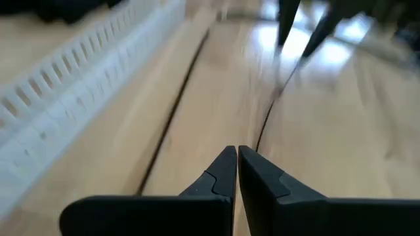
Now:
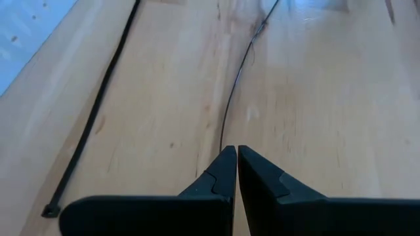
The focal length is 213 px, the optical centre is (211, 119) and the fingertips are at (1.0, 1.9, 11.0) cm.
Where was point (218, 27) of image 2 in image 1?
[249, 89]
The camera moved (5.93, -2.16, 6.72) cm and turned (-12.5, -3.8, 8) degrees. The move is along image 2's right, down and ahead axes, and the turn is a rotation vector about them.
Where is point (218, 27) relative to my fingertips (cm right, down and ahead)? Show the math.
Match in image 1: (249, 89)
Lens distortion: small
With the camera's turn undone = (249, 89) rotated by (12.5, 3.8, -8) degrees = (258, 32)
Shift in x = 258 - 218 = 40 px
Pixels from centre = 258 - 211 = 47 px
Depth = (focal length * move right - pixels from centre * move ahead) / shift = (213 * 5.93 - 47 * 6.72) / 40 = (1263.09 - 315.84) / 40 = 947.25 / 40 = 23.7 cm
Right of the camera = (x - centre x) * depth / focal length = (218 - 211) * 23.7 / 213 = 0.8 cm
Down from the camera = (y - centre y) * depth / focal length = (27 - 119) * 23.7 / 213 = -10.2 cm
From the fingertips = (right, down, depth) - fingertips = (0.8, -10.2, 23.7) - (1.0, 1.9, 11.0) = (-0.2, -12.1, 12.7) cm
If I closed now, would that point be between the fingertips? no
